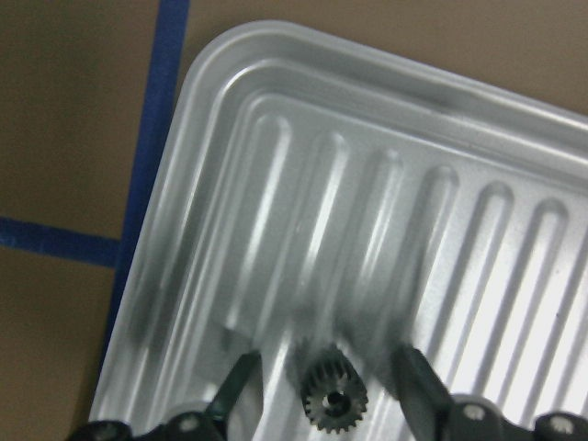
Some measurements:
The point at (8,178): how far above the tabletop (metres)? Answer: Relative to the tabletop, the height of the point at (8,178) is 0.000 meters.
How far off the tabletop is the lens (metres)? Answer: The lens's height over the tabletop is 0.150 meters.
